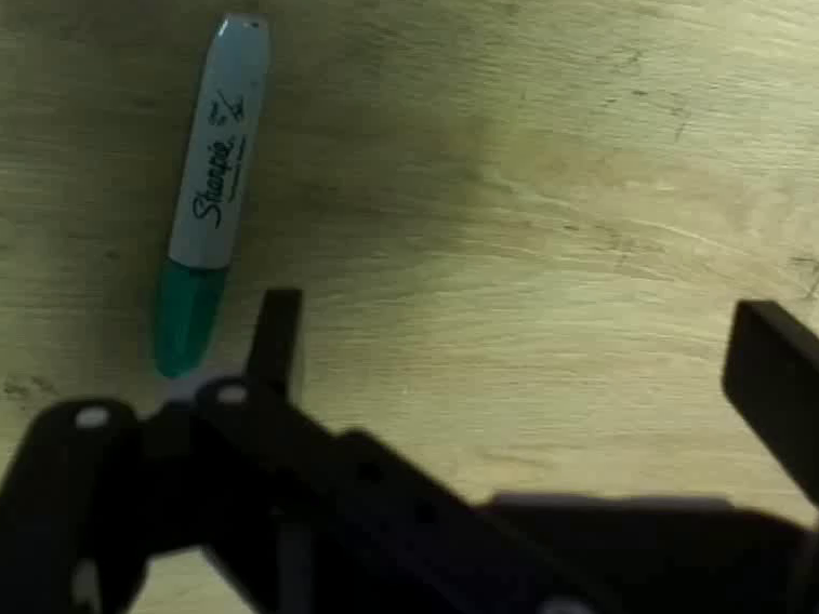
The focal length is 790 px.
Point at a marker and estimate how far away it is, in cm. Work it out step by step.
Location: (237, 58)
Edge pixels: (179, 189), (243, 202)
Size in pixels = sqrt((243 - 179)**2 + (202 - 189)**2) = 65 px
Physical size ~ 2.2 cm
Depth = focal length * physical size / size in pixels = 790 * 2.2 / 65 = 26.7 cm
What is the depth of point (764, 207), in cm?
35.7
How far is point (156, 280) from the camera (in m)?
0.290
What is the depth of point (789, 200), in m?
0.359
